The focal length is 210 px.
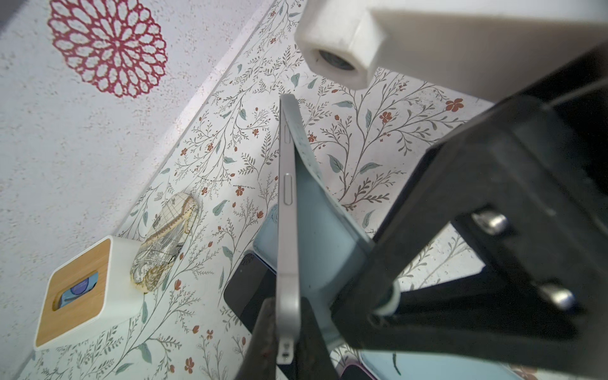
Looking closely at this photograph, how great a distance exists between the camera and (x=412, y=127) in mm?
270

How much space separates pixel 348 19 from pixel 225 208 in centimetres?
32.1

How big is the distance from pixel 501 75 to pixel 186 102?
0.569 m

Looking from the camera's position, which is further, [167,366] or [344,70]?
[167,366]

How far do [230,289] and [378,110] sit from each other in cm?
30.8

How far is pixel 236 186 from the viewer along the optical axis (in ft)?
1.183

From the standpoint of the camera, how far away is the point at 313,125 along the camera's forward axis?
0.336 metres

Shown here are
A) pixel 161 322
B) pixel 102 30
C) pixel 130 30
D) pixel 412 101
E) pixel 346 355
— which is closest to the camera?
pixel 346 355

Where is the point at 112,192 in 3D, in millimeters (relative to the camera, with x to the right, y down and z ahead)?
(-381, 8, 461)

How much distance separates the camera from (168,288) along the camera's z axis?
0.344m

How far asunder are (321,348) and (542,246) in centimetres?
6.1

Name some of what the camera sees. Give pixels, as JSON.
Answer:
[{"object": "phone", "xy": [287, 213]}]

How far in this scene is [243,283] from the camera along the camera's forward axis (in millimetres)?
281

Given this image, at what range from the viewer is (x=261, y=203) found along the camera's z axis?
0.327 metres

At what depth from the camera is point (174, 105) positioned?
49.7 cm

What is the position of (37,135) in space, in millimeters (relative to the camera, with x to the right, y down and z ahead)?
(-421, -84, 355)

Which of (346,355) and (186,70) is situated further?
(186,70)

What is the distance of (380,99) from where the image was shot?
303 mm
